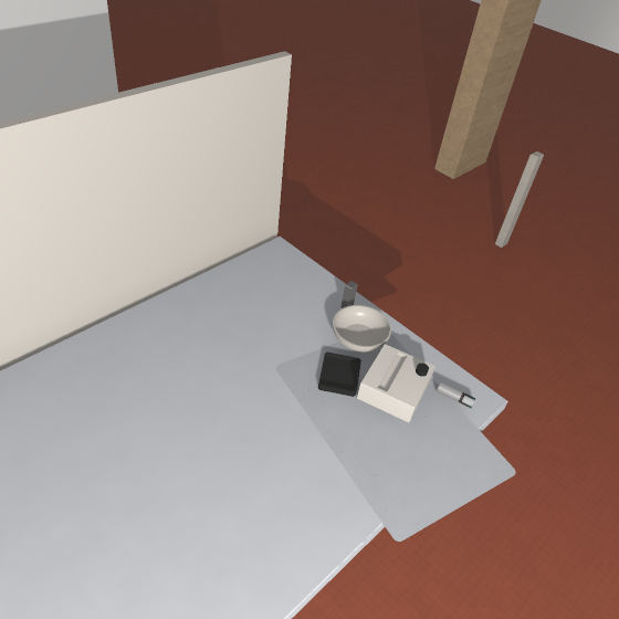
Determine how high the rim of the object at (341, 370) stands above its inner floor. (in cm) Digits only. 1.1
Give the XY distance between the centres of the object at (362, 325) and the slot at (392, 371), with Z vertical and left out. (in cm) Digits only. 13.1
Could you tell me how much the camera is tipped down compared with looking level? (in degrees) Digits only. 43
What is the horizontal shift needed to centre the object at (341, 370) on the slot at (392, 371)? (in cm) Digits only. 9.5
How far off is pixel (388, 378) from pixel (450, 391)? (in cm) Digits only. 12.2
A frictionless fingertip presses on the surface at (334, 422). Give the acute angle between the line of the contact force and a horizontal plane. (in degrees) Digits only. 90
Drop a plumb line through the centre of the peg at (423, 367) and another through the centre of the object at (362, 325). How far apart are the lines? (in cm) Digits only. 15.7
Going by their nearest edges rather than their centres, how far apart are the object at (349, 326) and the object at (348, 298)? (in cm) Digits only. 2.1
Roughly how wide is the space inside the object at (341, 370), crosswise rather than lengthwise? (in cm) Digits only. 6.7
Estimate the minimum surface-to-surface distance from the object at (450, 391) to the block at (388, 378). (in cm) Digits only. 1.9
